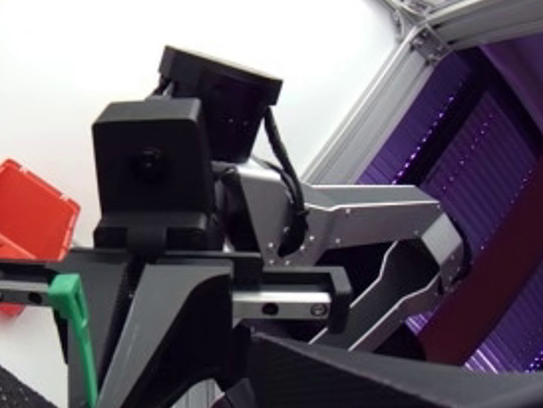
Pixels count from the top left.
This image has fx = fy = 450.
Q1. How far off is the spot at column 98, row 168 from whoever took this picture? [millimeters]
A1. The camera is 174 mm from the spot at column 98, row 168.

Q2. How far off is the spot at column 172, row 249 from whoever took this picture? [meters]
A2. It's about 0.178 m away.

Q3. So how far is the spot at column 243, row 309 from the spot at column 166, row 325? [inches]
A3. Roughly 1.8 in in a straight line.

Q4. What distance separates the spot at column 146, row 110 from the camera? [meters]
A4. Close to 0.173 m.

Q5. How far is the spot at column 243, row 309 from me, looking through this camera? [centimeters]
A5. Close to 17.5 cm.

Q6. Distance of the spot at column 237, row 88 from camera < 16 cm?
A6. No.

